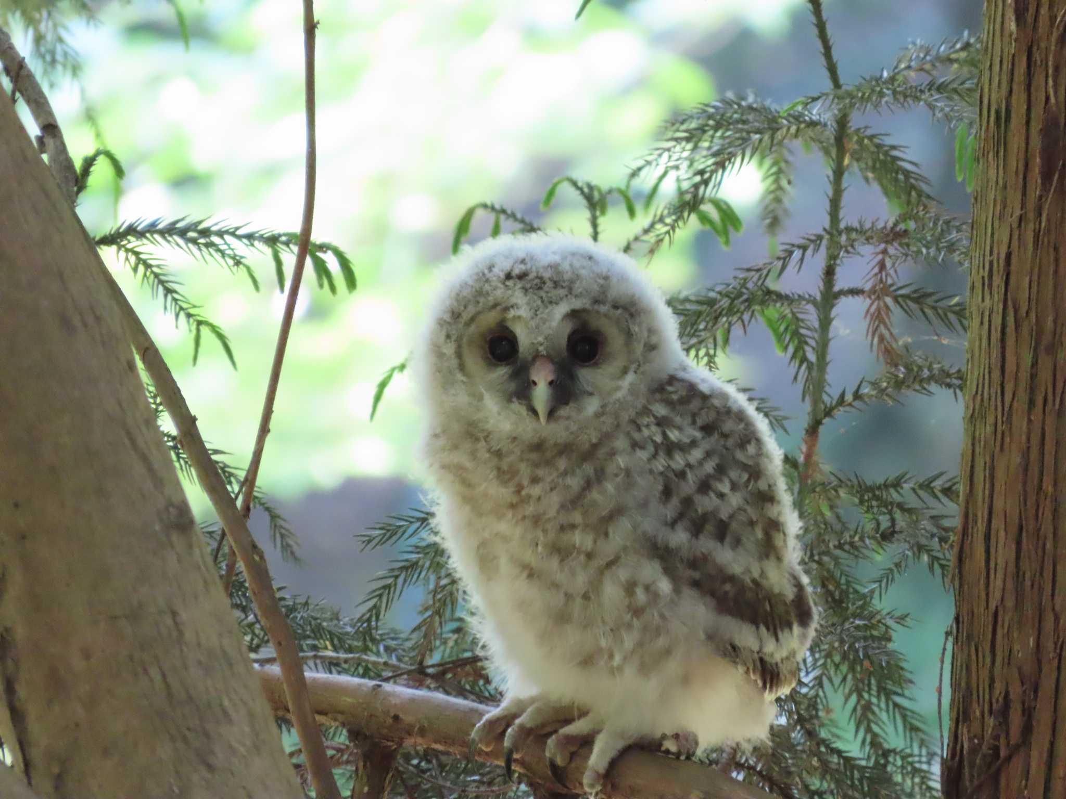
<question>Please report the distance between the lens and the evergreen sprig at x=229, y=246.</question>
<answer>Somewhere near 780 millimetres.</answer>
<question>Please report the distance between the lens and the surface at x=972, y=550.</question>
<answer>Somewhere near 614 millimetres.</answer>
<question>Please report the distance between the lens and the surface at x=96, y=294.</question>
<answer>Somewhere near 535 millimetres.</answer>
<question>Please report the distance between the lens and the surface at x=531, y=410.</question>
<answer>Somewhere near 710 millimetres.</answer>
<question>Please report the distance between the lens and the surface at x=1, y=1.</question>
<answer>Somewhere near 923 millimetres.</answer>
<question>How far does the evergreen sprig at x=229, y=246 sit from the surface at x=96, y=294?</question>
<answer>Straight line: 249 millimetres.</answer>
